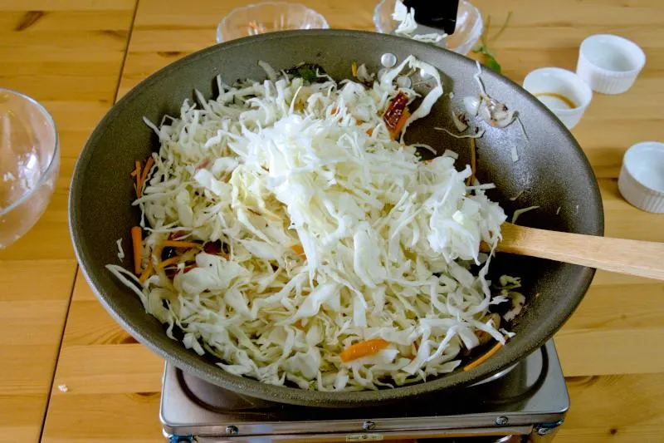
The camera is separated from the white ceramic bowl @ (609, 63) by 35.7 in.
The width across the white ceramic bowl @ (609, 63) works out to 2.4 in.
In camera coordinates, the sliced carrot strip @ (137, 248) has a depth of 25.8 in.
